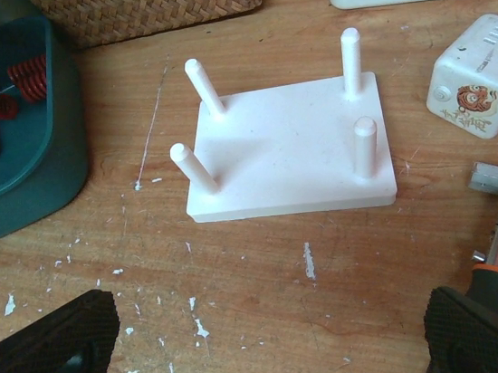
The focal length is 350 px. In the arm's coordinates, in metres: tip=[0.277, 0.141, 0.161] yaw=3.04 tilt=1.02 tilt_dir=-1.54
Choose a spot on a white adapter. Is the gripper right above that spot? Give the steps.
White adapter: pixel (493, 68)
Where the gripper would land: (324, 354)
Gap right in the picture ≈ 0.127 m
Gap up in the picture ≈ 0.159 m
Picture right, in the arm's axes = (cos(yaw), sin(yaw)) = (cos(3.04), sin(3.04)) = (-0.995, 0.101)
Picture up, in the arm's axes = (-sin(yaw), cos(yaw)) = (-0.101, -0.995)
Move = gap right × picture right + gap up × picture up = 0.127 × (-0.995, 0.101) + 0.159 × (-0.101, -0.995) = (-0.142, -0.145) m
Target = tip + move = (0.277, 0.141) + (-0.142, -0.145) = (0.135, -0.004) m
Distance to move = √((-0.142)² + (-0.145)²) = 0.203 m
Lined up (within 0.02 m)? 0.203 ≥ 0.02, so no
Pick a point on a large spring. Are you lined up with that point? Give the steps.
Large spring: pixel (33, 65)
Where the gripper would land: (324, 354)
Gap right in the picture ≈ -0.312 m
Gap up in the picture ≈ 0.305 m
Picture right, in the arm's axes = (cos(yaw), sin(yaw)) = (cos(3.04), sin(3.04)) = (-0.995, 0.101)
Picture up, in the arm's axes = (-sin(yaw), cos(yaw)) = (-0.101, -0.995)
Move = gap right × picture right + gap up × picture up = -0.312 × (-0.995, 0.101) + 0.305 × (-0.101, -0.995) = (0.280, -0.335) m
Target = tip + move = (0.277, 0.141) + (0.280, -0.335) = (0.557, -0.194) m
Distance to move = √(0.280² + (-0.335)²) = 0.437 m
Lined up (within 0.02 m)? 0.437 ≥ 0.02, so no
